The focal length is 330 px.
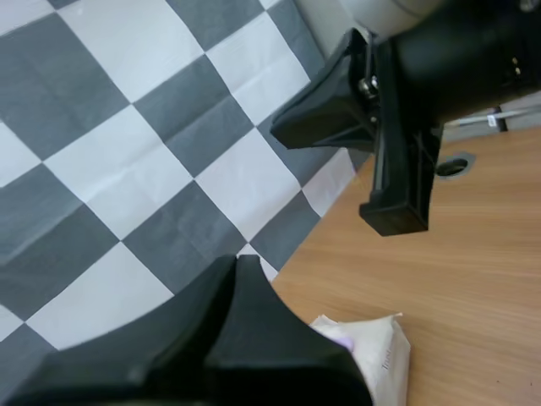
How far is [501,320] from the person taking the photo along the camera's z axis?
0.335 metres

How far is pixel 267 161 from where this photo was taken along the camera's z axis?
634mm

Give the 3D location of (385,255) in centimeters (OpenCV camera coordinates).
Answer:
(16.9, 8.3, 51.0)

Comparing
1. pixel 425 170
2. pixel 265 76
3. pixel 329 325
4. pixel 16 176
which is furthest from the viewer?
pixel 265 76

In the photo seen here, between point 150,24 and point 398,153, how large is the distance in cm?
53.5

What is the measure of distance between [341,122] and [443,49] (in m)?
0.063

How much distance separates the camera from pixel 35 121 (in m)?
0.446

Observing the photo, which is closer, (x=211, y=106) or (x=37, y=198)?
(x=37, y=198)

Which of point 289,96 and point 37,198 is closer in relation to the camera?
point 37,198

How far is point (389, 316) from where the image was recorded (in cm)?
33.9

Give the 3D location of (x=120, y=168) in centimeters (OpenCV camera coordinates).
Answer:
(-24.1, -5.1, 50.7)

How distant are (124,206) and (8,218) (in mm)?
143

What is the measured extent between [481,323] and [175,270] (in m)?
0.433

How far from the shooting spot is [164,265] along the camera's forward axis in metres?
0.535

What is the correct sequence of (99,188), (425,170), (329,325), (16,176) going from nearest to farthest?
1. (425,170)
2. (329,325)
3. (16,176)
4. (99,188)

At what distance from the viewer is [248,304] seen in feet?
0.273

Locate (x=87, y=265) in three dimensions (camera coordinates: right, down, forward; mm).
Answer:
(-274, 92, 473)

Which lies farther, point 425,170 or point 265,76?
point 265,76

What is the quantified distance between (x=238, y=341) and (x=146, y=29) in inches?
23.30

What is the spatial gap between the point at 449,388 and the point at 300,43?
2.100 feet

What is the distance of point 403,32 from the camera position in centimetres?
15.5

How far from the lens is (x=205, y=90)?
1.891 ft

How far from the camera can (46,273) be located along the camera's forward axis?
44.3 centimetres
